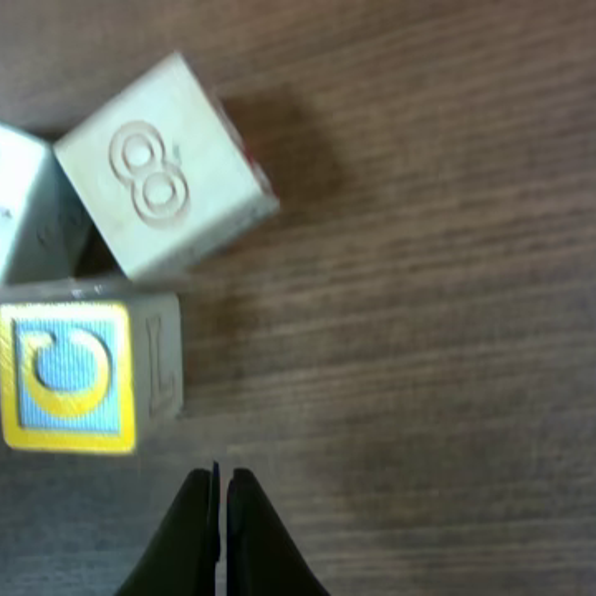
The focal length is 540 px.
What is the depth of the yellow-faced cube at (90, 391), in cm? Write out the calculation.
Real span ≈ 3.0 cm
Opposite edges: (85, 301), (95, 452)
Span in pixels = √((95 - 85)² + (452 - 301)²) = 151 px
Depth = focal length · real span / span in pixels = 540 · 3.0 / 151 = 10.7 cm
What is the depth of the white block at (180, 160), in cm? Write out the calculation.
Real span ≈ 3.1 cm
Opposite edges: (91, 218), (232, 128)
Span in pixels = √((232 - 91)² + (218 - 128)²) = 167 px
Depth = focal length · real span / span in pixels = 540 · 3.1 / 167 = 10.0 cm
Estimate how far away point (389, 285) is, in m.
0.117
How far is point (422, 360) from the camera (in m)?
0.117
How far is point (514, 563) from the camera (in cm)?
11.6
